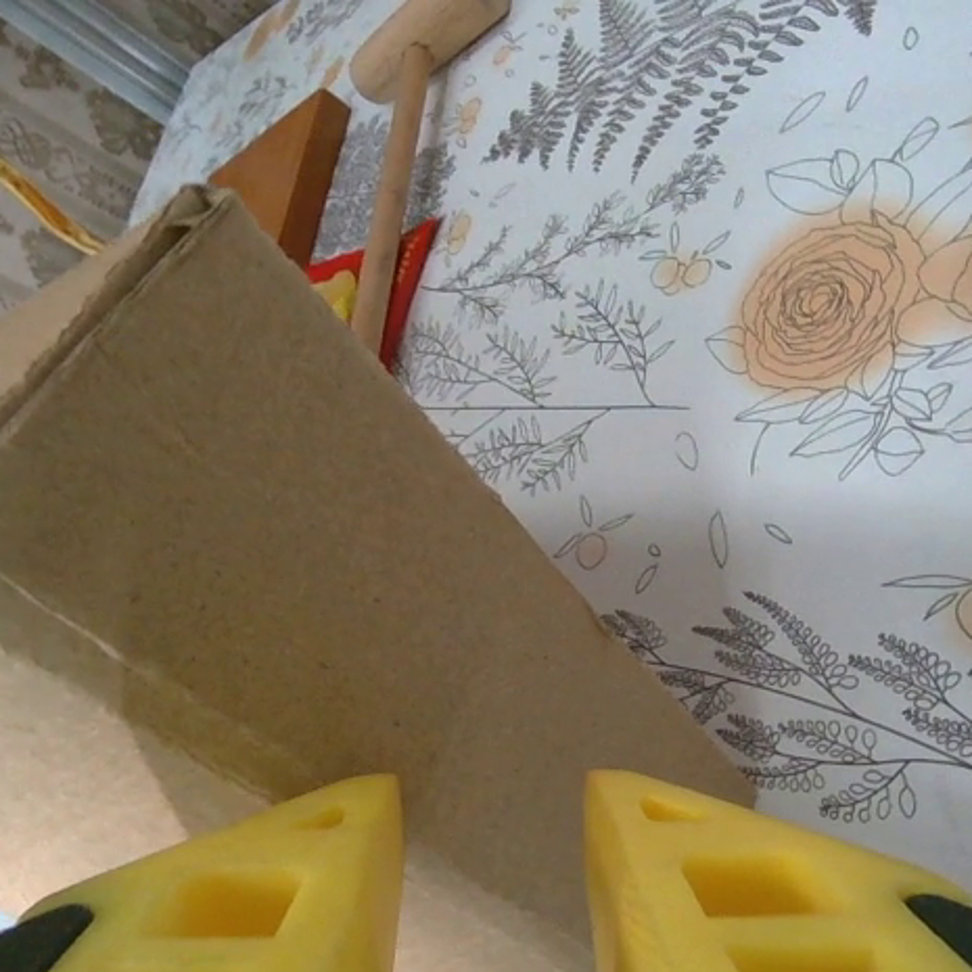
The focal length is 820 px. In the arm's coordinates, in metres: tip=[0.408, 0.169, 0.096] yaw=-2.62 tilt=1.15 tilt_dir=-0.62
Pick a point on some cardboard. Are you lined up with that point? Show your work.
Cardboard: pixel (210, 584)
Spot straight below the gripper: (800, 866)
Offset right in the picture: about -0.002 m
Offset up in the picture: about 0.016 m
Picture right, in the arm's axes = (cos(yaw), sin(yaw)) = (cos(-2.62), sin(-2.62)) = (-0.867, -0.498)
Picture up, in the arm's axes = (-sin(yaw), cos(yaw)) = (0.498, -0.867)
Move = offset right * picture right + offset up * picture up = -0.002 * (-0.867, -0.498) + 0.016 * (0.498, -0.867) = (0.010, -0.013) m
New position = tip + move = (0.408, 0.169) + (0.010, -0.013) = (0.418, 0.156) m
Distance to move = sqrt(0.010^2 + (-0.013)^2) = 0.016 m
Lined up (within 0.02 m)? 0.016 < 0.02, so yes
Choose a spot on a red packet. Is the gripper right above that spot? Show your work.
Red packet: pixel (414, 251)
Spot straight below the gripper: (800, 866)
Offset right in the picture: about -0.096 m
Offset up in the picture: about 0.219 m
Picture right, in the arm's axes = (cos(yaw), sin(yaw)) = (cos(-2.62), sin(-2.62)) = (-0.867, -0.498)
Picture up, in the arm's axes = (-sin(yaw), cos(yaw)) = (0.498, -0.867)
Move = offset right * picture right + offset up * picture up = -0.096 * (-0.867, -0.498) + 0.219 * (0.498, -0.867) = (0.192, -0.142) m
New position = tip + move = (0.408, 0.169) + (0.192, -0.142) = (0.600, 0.027) m
Distance to move = sqrt(0.192^2 + (-0.142)^2) = 0.239 m
Lined up (within 0.02 m)? 0.239 >= 0.02, so no
